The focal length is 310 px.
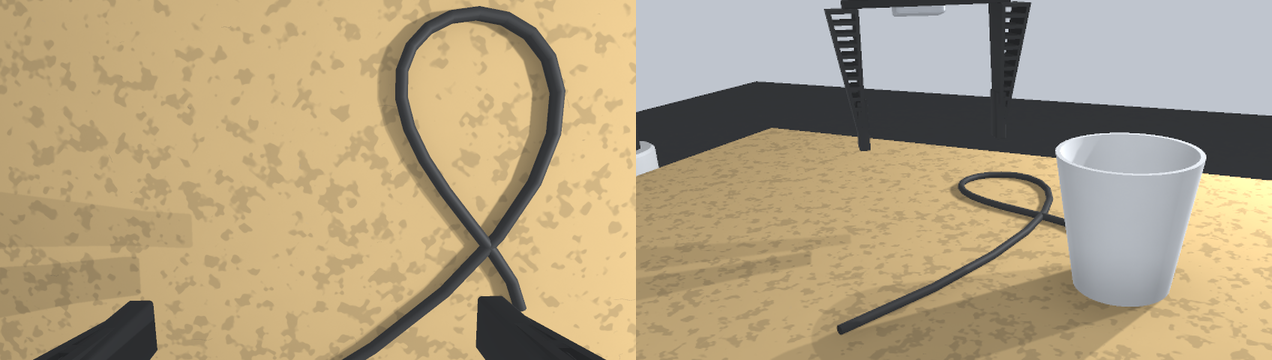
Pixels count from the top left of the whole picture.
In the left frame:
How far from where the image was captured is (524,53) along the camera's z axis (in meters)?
0.155

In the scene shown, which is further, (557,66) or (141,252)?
(141,252)

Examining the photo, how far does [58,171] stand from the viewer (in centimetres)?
16.9

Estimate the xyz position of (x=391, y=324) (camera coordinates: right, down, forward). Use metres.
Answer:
(0.041, 0.082, 0.178)

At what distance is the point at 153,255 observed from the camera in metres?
0.175

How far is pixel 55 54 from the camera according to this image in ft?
0.526

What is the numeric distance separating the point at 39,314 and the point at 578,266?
0.304 meters

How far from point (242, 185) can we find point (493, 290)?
14.9 centimetres

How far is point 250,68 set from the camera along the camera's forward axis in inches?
6.26

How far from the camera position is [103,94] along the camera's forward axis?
163 mm

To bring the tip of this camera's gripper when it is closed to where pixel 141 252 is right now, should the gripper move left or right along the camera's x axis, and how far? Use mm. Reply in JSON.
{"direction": "left", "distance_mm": 98}

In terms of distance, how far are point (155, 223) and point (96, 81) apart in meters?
0.079

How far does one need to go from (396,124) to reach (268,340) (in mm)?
141

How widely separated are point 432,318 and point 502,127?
0.360ft

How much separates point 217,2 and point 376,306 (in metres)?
0.179

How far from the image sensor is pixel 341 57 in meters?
0.157

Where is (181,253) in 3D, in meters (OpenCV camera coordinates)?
(-0.075, 0.041, 0.175)

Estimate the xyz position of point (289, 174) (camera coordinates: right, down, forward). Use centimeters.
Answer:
(-1.5, -0.3, 16.7)

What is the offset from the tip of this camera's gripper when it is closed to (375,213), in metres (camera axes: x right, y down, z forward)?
(0.031, -0.026, 0.072)

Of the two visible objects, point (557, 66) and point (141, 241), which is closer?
point (557, 66)

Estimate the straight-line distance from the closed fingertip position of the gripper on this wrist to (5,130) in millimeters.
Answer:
192

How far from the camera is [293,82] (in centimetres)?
16.0

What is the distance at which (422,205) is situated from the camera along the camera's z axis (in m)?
0.167
